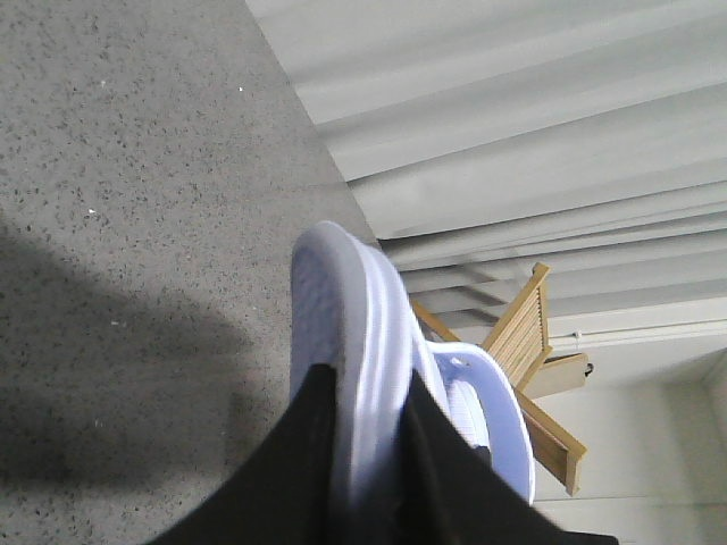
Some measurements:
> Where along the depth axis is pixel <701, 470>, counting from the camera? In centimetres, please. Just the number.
163.0
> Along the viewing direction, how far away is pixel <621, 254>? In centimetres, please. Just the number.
105.7
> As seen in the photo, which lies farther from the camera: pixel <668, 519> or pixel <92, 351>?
pixel <668, 519>
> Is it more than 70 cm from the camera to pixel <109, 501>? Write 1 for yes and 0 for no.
0
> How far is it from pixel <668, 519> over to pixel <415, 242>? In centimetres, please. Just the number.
125.5
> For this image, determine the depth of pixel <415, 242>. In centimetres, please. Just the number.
102.8
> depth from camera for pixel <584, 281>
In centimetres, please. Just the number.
114.4
